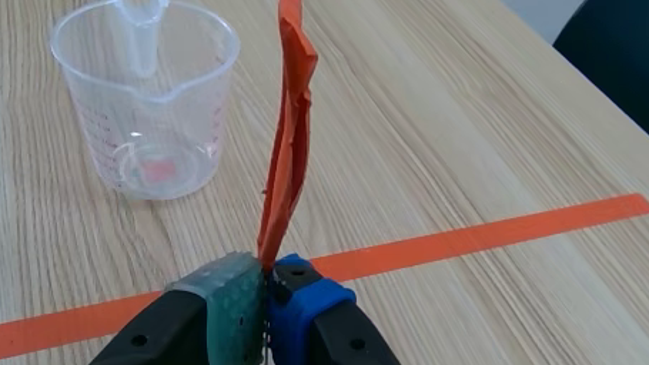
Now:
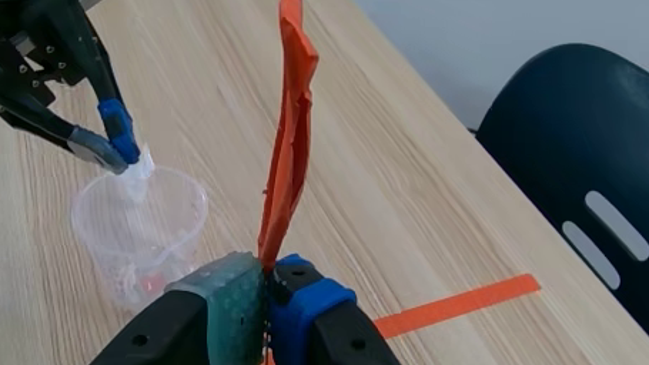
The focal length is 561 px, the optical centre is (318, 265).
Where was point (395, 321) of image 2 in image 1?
[475, 235]
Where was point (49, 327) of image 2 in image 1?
[15, 210]
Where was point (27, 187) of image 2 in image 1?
[6, 56]
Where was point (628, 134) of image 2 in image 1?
out of view
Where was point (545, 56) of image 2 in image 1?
out of view
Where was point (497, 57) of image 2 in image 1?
[555, 3]
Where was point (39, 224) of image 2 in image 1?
[16, 95]
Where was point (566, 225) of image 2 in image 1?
out of view
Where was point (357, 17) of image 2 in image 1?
out of view
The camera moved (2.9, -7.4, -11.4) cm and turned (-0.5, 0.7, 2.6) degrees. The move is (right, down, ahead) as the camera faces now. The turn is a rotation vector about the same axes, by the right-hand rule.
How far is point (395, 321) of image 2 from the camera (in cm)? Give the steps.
Same point in image 1: (475, 235)
Lens distortion: small
Without the rotation = (475, 235) rotated by (0.5, -0.7, -2.6) degrees = (466, 223)
Shift in y = 223 − 321 = -98 px
Pixels from centre = 223 − 265 = -42 px
Depth = (focal length × move down − pixels from centre × move ahead) ÷ shift = (561 × (-7.4) − (-42) × (-11.4)) ÷ (-98) = (-4151.4 − 478.8) ÷ (-98) = -4630.2 ÷ (-98) = 47.2 cm
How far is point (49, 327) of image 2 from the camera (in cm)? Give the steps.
Same point in image 1: (15, 210)
Lens distortion: small
Without the rotation = (15, 210) rotated by (0.5, -0.7, -2.6) degrees = (4, 219)
Shift in y = 219 − 327 = -108 px
Pixels from centre = 219 − 265 = -46 px
Depth = (focal length × move down − pixels from centre × move ahead) ÷ shift = (561 × (-7.4) − (-46) × (-11.4)) ÷ (-108) = (-4151.4 − 524.4) ÷ (-108) = -4675.8 ÷ (-108) = 43.3 cm
